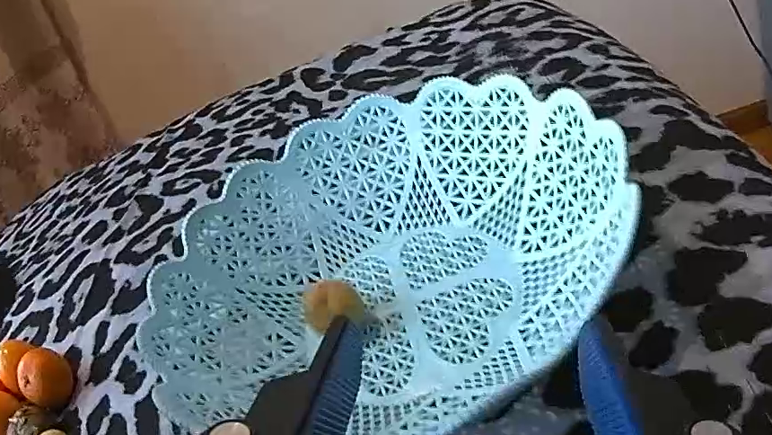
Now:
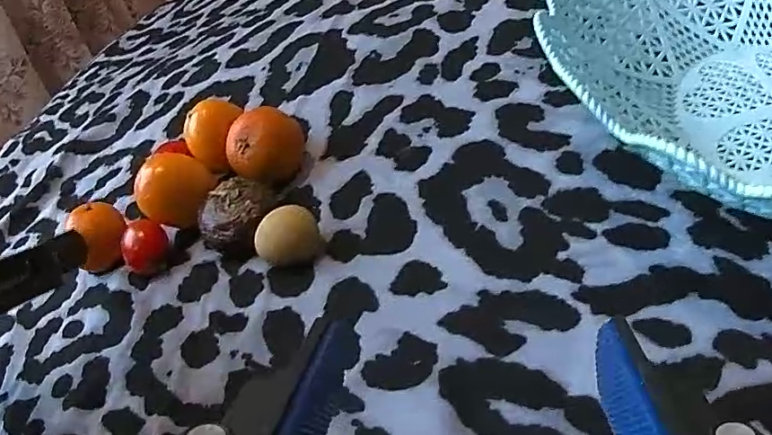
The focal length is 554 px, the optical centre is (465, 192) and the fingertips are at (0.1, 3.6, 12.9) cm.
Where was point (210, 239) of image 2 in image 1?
out of view
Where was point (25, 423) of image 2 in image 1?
out of view
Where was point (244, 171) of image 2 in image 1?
[31, 400]
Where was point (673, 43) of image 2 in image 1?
[327, 248]
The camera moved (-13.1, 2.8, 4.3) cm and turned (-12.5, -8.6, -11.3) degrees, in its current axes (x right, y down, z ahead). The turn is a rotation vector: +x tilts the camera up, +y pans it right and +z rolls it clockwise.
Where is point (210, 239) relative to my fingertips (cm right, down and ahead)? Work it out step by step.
In image 1: out of view, so can't triangulate
Depth by eye ≈ 23.1 cm
Right of the camera ≈ -11.5 cm
Down from the camera ≈ 2.1 cm
From the fingertips = (right, down, depth) - fingertips = (-11.5, 2.1, 23.1) - (0.1, 3.6, 12.9) = (-11.6, -1.5, 10.2) cm
Is that point where the fingertips would close? no
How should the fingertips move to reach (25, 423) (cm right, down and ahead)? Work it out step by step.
In image 1: out of view, so can't triangulate
Depth by eye ≈ 18.5 cm
Right of the camera ≈ -21.1 cm
Down from the camera ≈ 11.1 cm
From the fingertips = (right, down, depth) - fingertips = (-21.1, 11.1, 18.5) - (0.1, 3.6, 12.9) = (-21.2, 7.5, 5.6) cm
Is that point where the fingertips would close? no
